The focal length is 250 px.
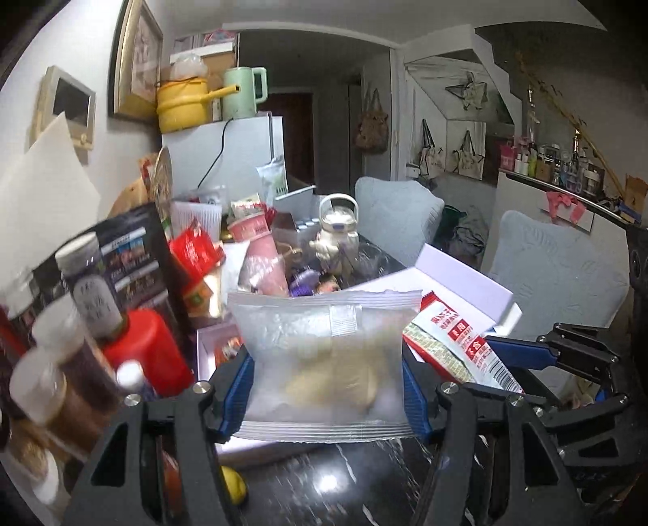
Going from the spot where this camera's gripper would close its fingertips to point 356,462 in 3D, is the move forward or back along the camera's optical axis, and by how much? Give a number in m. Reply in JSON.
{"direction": "forward", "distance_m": 0.108}

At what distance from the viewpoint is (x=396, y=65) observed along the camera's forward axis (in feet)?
4.71

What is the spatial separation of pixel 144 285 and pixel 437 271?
0.51 m

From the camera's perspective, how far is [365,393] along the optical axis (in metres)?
0.09

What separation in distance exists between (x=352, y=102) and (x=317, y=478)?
11.169 ft

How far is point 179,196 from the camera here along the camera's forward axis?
0.52m

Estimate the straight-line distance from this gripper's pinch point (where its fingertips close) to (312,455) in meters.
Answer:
0.23

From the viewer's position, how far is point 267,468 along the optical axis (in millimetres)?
230

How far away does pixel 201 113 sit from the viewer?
740 millimetres

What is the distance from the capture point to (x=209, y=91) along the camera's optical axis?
2.479ft

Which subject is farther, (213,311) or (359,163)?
(359,163)

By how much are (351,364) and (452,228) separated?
224.7cm

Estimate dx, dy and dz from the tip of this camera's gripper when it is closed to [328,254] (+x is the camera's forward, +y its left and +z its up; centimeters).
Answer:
(44.9, -1.3, 7.9)

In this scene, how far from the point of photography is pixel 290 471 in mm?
228

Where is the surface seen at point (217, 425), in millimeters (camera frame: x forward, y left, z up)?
(62, 33, -47)

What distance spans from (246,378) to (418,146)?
226.6 centimetres

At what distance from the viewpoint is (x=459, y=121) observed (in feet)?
6.08

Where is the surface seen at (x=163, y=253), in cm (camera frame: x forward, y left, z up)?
(32.2, 24.2, 3.1)

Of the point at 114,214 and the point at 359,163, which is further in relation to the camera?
the point at 359,163

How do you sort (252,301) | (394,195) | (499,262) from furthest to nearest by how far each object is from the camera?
1. (394,195)
2. (499,262)
3. (252,301)

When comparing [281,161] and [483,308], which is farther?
[281,161]

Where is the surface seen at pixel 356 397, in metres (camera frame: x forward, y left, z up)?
(0.092, -0.014, -0.050)

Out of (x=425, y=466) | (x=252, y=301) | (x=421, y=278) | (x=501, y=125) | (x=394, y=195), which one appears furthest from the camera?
(x=501, y=125)

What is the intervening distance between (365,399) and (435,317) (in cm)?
8.0

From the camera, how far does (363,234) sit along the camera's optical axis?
91.0cm

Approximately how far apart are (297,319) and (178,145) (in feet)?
3.36

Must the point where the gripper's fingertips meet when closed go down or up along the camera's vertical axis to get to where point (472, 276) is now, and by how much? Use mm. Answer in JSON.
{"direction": "up", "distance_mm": 29}
